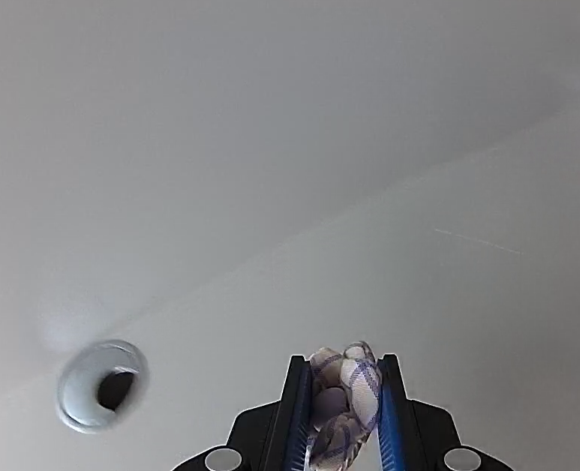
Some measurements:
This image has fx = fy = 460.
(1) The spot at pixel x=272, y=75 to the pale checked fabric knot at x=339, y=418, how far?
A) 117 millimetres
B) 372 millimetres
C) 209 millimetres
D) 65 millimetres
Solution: C
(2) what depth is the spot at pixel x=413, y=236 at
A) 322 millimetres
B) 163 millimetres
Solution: A
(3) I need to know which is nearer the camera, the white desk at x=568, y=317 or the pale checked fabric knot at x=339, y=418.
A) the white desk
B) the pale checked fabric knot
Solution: B
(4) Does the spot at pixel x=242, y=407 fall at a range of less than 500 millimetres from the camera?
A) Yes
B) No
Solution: A
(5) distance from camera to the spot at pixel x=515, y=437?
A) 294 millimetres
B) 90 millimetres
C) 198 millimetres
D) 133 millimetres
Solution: C
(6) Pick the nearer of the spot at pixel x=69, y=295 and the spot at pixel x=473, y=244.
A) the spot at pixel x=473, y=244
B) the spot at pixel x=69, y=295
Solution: B
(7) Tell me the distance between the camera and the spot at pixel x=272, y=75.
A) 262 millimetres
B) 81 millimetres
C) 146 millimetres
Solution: A
